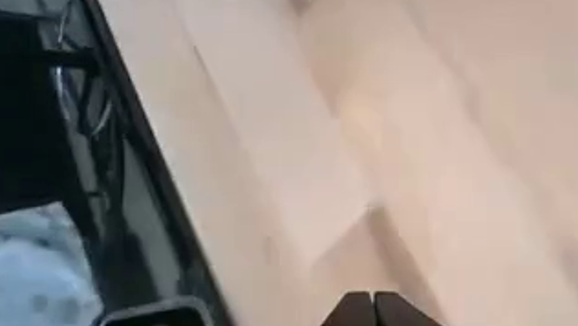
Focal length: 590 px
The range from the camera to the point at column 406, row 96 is 17.4 cm.
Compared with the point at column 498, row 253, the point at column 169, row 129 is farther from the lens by 12.2 cm.
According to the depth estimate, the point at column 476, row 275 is 15.6 cm from the camera.
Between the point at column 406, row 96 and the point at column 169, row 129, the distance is 13.3 cm.
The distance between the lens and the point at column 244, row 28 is 23.2 cm.
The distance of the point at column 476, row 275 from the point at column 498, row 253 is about 0.9 cm.
